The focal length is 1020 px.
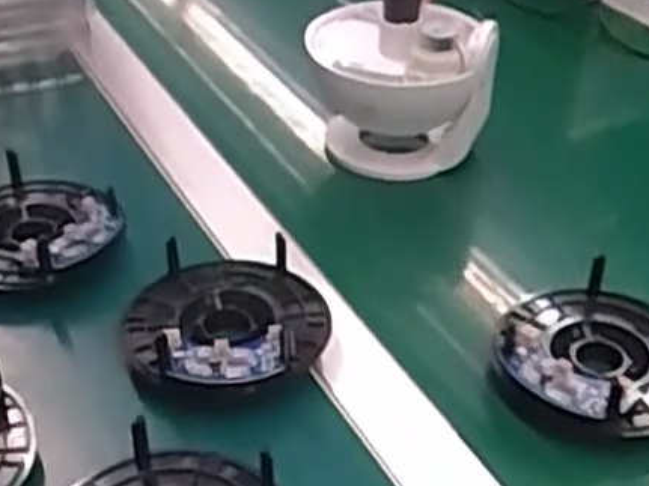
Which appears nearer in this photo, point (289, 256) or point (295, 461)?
point (295, 461)

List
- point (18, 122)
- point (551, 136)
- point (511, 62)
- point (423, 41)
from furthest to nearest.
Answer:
point (551, 136) > point (511, 62) > point (18, 122) > point (423, 41)

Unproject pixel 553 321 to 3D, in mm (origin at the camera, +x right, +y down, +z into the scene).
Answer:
(118, 40, 529)

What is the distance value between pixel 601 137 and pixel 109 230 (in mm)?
620

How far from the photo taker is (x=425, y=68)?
0.628 metres

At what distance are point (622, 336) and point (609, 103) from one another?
1.724ft

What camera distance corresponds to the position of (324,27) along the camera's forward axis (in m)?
0.691

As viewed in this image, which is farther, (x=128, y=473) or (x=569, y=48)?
(x=569, y=48)

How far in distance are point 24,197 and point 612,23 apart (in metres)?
0.571

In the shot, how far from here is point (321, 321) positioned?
518 mm

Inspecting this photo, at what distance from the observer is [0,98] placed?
72.5cm

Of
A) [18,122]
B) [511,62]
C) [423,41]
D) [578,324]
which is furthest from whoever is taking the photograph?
[511,62]

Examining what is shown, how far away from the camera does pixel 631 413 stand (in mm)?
468

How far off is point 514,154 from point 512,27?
0.579 ft

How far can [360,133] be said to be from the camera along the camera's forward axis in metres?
0.696

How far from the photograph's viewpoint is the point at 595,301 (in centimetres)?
53.4

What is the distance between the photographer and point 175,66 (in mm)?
900

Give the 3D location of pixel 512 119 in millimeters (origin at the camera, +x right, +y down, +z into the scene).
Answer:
(184, -121, 1003)

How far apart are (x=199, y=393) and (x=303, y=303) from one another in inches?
3.17

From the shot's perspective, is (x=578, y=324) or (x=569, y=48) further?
(x=569, y=48)

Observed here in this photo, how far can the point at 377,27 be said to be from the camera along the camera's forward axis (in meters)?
0.664

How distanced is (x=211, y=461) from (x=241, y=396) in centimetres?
4.4

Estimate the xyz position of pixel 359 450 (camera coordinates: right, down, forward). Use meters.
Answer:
(0.016, 0.094, 0.466)
